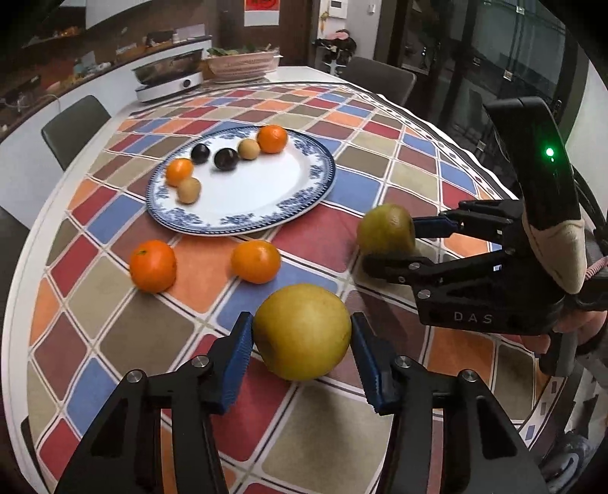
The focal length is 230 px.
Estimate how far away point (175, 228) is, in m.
0.18
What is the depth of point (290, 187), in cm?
23.3
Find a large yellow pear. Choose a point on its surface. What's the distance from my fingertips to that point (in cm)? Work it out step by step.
Where the fingertips would meet: at (301, 319), depth: about 13.1 cm
Large yellow pear: at (303, 325), depth: about 9.0 cm
Forward = object depth - fingertip depth = 9.0 - 13.1 = -4.1 cm
Right of the fingertips: about 0.1 cm
Down from the fingertips: about -0.8 cm
Total distance = sqrt(forward^2 + right^2 + down^2) = sqrt((-4.1)^2 + 0.1^2 + (-0.8)^2) = 4.2 cm
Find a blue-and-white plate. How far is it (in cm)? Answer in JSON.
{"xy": [269, 191], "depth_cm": 22.7}
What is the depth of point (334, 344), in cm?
9.3
